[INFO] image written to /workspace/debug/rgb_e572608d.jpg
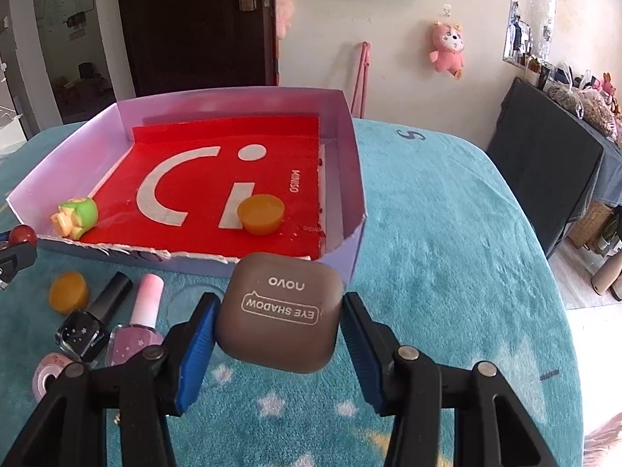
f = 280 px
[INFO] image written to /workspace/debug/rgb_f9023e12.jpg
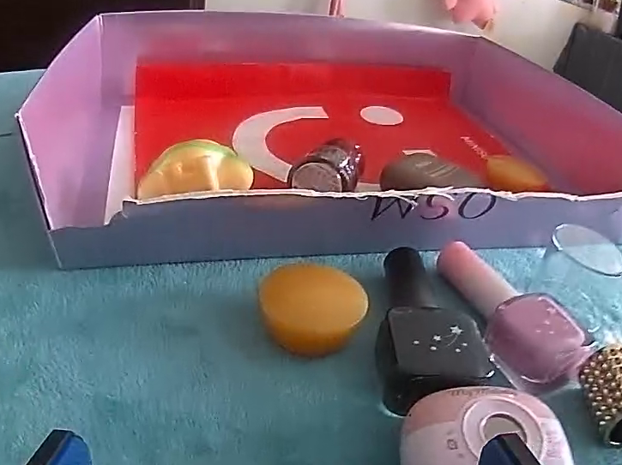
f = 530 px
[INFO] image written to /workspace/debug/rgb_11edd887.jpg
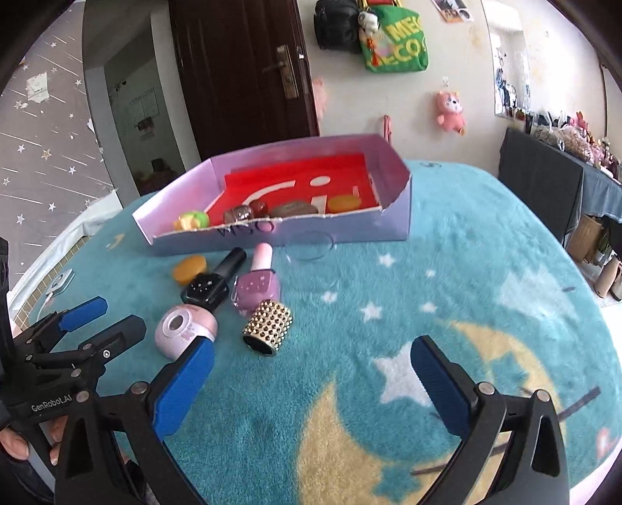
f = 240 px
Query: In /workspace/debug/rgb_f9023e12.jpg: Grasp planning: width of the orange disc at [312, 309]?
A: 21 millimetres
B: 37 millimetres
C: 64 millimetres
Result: B
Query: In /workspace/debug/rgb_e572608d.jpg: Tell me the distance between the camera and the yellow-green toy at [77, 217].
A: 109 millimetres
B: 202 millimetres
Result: B
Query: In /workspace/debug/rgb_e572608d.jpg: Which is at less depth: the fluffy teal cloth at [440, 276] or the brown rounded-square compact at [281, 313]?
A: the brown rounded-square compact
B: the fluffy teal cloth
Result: A
